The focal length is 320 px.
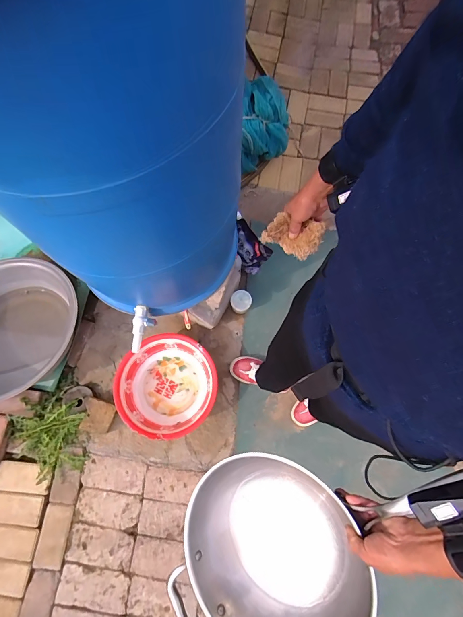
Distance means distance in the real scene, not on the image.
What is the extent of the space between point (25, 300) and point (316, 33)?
197.0cm

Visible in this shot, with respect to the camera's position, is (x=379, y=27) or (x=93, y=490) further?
(x=379, y=27)

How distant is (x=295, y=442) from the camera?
125.2 centimetres

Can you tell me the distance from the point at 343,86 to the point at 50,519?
224.0 cm

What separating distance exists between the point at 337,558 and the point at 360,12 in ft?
8.00

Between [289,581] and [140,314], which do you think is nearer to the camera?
[289,581]

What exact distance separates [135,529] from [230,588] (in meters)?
0.69

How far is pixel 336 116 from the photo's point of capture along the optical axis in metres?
1.56

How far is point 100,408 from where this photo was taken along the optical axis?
116.2cm

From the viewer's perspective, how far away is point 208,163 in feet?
2.38

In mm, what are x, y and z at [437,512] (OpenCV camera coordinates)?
(237, 235, 369)

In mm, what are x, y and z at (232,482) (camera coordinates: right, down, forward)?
(3, 325, 596)

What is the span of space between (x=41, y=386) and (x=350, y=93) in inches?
75.91

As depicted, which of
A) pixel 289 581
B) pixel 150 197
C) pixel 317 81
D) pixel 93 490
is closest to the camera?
pixel 289 581

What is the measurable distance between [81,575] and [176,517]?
0.34 meters

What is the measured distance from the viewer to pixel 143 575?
1.05 meters

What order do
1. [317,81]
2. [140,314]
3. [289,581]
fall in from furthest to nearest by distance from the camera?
1. [317,81]
2. [140,314]
3. [289,581]

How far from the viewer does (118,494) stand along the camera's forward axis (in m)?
1.13

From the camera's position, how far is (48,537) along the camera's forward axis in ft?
3.52

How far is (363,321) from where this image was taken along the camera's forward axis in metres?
0.29

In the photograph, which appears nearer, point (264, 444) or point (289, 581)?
point (289, 581)

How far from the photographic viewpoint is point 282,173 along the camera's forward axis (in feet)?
4.81

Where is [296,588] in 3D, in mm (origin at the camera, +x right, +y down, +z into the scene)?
(110, 475, 543)
